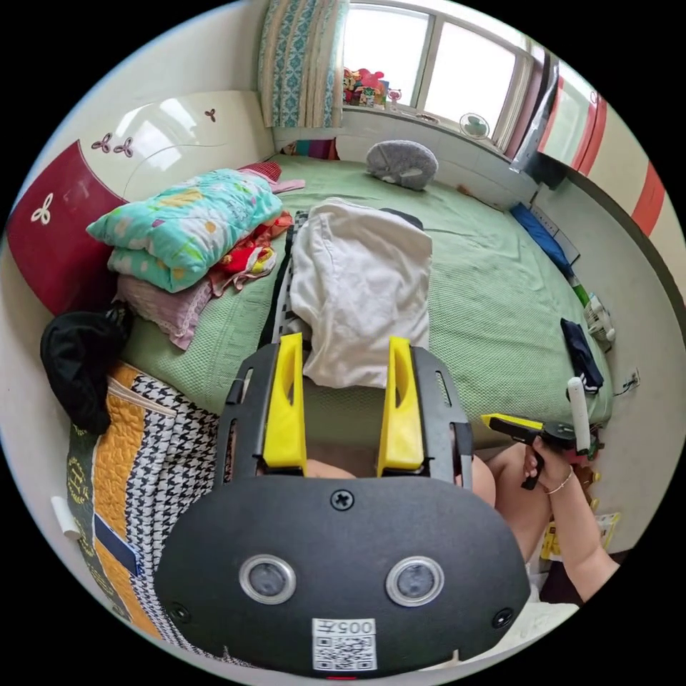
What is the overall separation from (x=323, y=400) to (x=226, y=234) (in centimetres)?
45.6

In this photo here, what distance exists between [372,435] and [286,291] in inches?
13.35

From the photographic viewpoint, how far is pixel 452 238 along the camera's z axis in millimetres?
746

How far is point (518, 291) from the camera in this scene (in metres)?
0.62

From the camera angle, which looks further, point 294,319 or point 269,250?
point 269,250

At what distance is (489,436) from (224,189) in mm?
984

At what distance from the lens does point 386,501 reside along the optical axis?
4.6 centimetres

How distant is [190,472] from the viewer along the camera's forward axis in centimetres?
34.9

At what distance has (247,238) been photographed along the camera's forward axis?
1.684 ft

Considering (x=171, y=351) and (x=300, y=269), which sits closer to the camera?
(x=300, y=269)

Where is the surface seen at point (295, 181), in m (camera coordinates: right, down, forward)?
(-0.287, -0.922, 0.873)

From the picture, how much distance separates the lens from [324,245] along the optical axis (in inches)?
11.33

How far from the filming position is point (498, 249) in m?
0.79

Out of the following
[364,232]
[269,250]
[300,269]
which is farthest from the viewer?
[269,250]

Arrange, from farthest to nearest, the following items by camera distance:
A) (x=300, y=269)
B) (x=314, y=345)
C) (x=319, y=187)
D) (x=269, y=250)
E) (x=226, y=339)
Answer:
(x=319, y=187) > (x=269, y=250) > (x=226, y=339) > (x=300, y=269) > (x=314, y=345)

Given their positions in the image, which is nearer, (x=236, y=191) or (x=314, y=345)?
(x=314, y=345)

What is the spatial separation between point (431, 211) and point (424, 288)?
82.9 cm

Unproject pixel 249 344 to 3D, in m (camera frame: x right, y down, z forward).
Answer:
(-0.218, -0.004, 0.420)

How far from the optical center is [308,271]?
264 mm

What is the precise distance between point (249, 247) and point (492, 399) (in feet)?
2.62

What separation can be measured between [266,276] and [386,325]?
0.38 meters

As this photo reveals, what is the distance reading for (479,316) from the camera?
540mm

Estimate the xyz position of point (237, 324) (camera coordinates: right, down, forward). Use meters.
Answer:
(-0.263, -0.054, 0.439)
